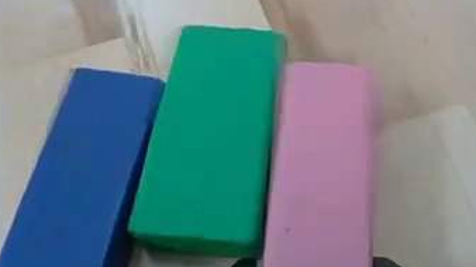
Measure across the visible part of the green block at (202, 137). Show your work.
True size ≈ 2.7 cm
Edge pixels: (153, 132), (270, 146)
Size in the image = sqrt((270 - 153)^2 + (146 - 132)^2) = 118 px
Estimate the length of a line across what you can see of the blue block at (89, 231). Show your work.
True size ≈ 2.5 cm
Edge pixels: (19, 208), (130, 245)
Size in the image = sqrt((130 - 19)^2 + (245 - 208)^2) = 117 px
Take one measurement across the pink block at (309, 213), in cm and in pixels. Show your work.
True size ≈ 2.2 cm
Edge pixels: (267, 213), (370, 214)
Size in the image = sqrt((370 - 267)^2 + (214 - 213)^2) = 103 px
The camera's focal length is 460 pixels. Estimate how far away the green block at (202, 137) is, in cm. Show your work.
Distance = focal length * true size / size in the image = 460 * 2.7 / 118 = 10.5 cm
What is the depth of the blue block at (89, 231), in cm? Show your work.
Distance = focal length * true size / size in the image = 460 * 2.5 / 117 = 9.8 cm
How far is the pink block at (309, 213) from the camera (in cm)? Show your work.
Distance = focal length * true size / size in the image = 460 * 2.2 / 103 = 9.8 cm
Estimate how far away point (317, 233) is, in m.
0.096
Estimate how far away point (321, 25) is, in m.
0.139
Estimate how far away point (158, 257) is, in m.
0.113
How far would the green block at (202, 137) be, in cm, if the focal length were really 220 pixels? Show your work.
Distance = focal length * true size / size in the image = 220 * 2.7 / 118 = 5.0 cm
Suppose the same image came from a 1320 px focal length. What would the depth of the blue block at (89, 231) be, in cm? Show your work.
Distance = focal length * true size / size in the image = 1320 * 2.5 / 117 = 28.2 cm
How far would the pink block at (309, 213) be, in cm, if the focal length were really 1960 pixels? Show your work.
Distance = focal length * true size / size in the image = 1960 * 2.2 / 103 = 41.9 cm
